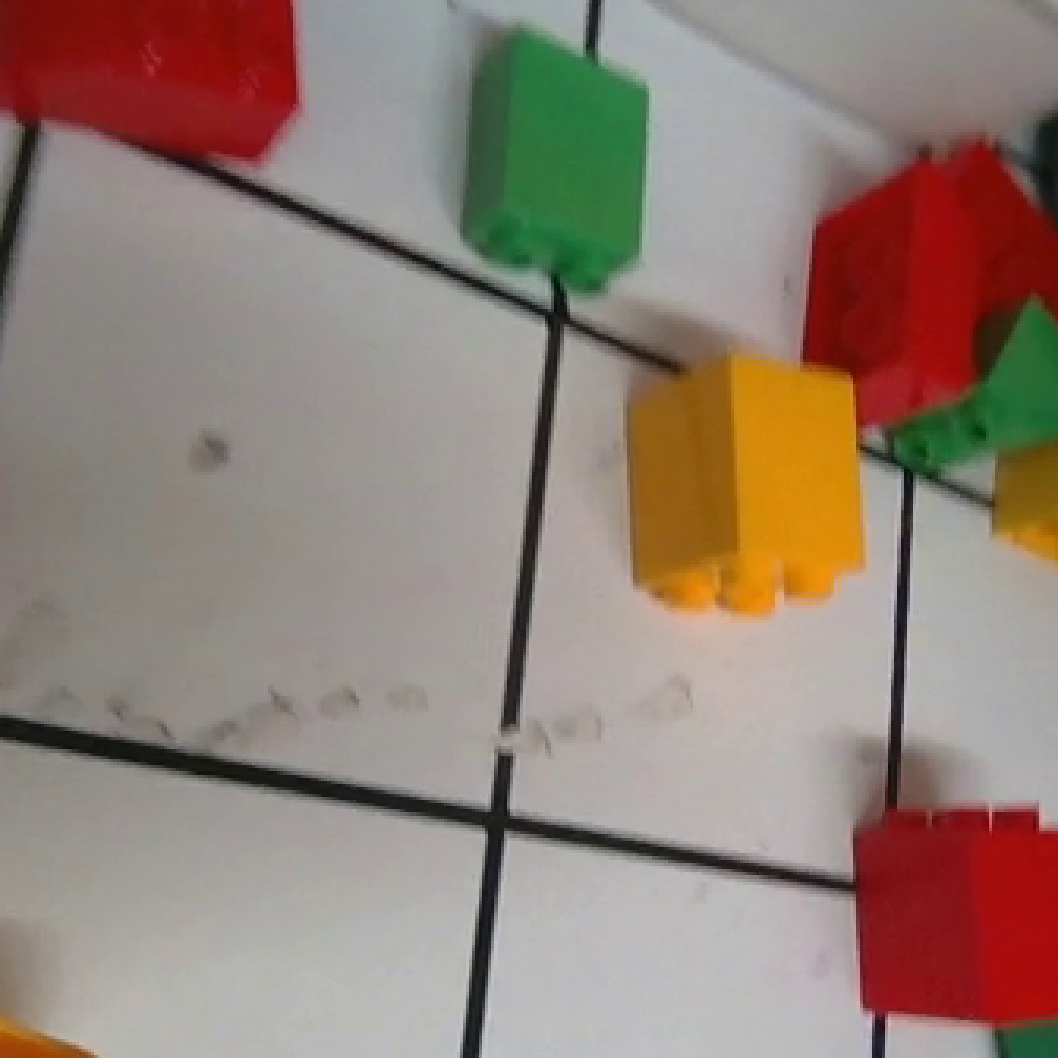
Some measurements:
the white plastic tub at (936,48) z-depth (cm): 26.0
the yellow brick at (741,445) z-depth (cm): 22.4
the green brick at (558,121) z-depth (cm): 23.1
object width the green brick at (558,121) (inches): 1.3
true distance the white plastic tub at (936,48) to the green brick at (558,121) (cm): 9.1
